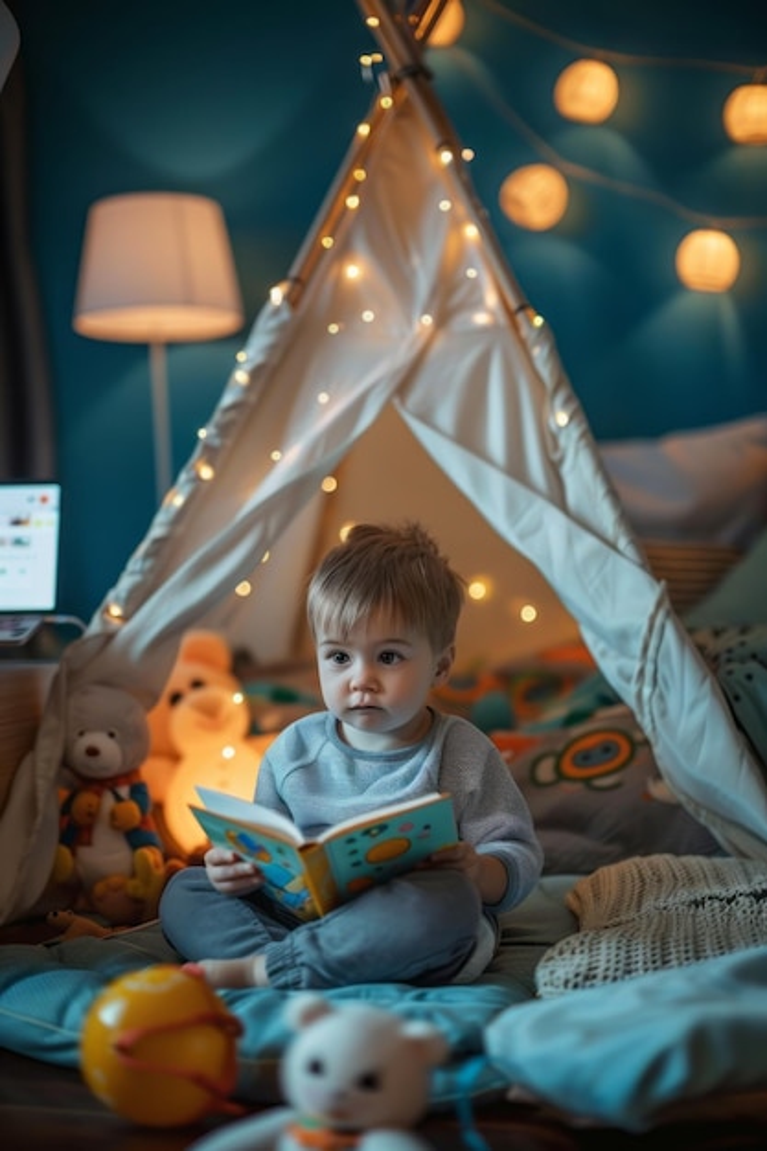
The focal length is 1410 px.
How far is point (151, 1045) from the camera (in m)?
1.341
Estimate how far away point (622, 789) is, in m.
2.420
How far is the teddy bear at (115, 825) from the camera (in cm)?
229.7
